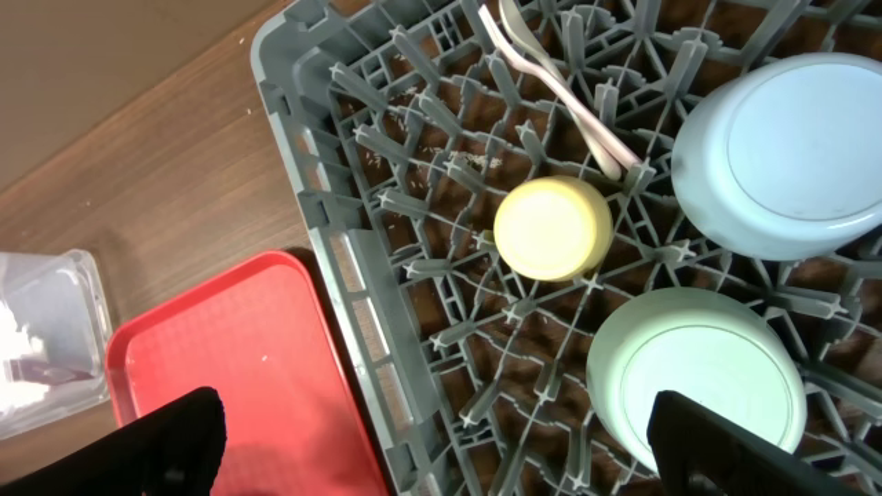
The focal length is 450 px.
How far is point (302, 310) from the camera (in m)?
0.435
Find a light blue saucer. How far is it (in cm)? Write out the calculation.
Pixel: (786, 152)
Opposite edges: (775, 62), (775, 261)
Span in the image = 261 - 62 = 199 px
Real span ≈ 11.1 cm
Distance from the camera = focal length × real span / span in the image = 450 × 11.1 / 199 = 25.1 cm
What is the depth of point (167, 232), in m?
0.502
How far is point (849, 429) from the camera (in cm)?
28.5
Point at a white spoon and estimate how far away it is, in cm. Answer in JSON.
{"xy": [553, 76], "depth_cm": 29.6}
